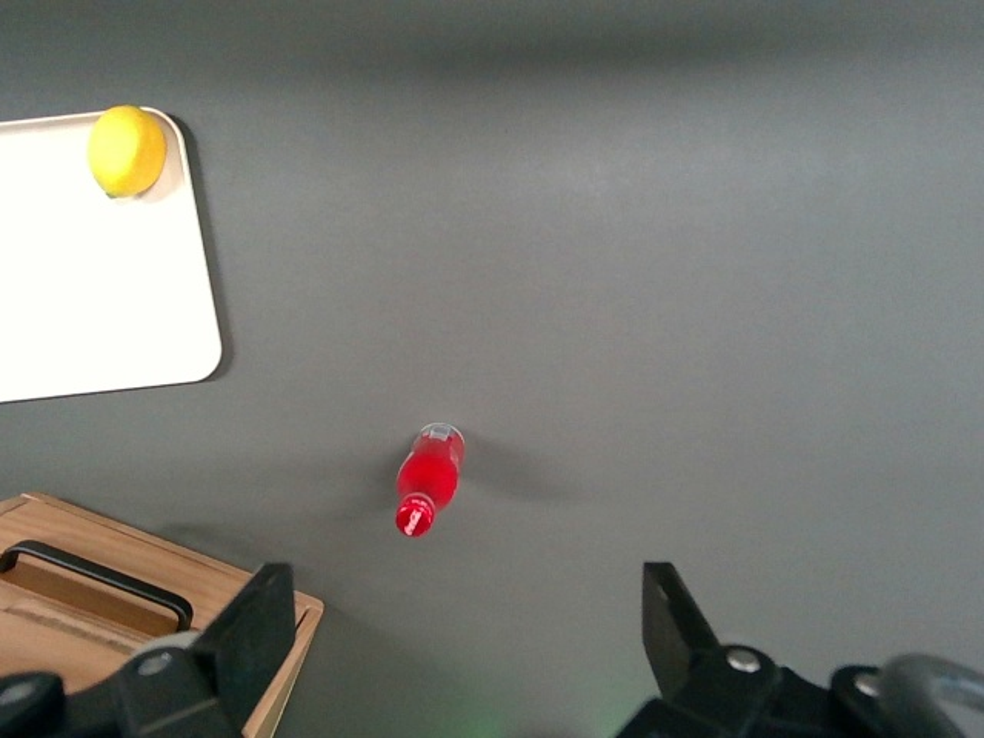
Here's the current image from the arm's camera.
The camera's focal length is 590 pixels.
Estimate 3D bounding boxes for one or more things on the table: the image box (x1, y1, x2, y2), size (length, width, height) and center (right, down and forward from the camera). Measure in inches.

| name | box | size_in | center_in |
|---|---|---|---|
| red bottle | [395, 423, 464, 537] | [2.0, 1.7, 6.8] | [-2.1, 3.5, 21.2] |

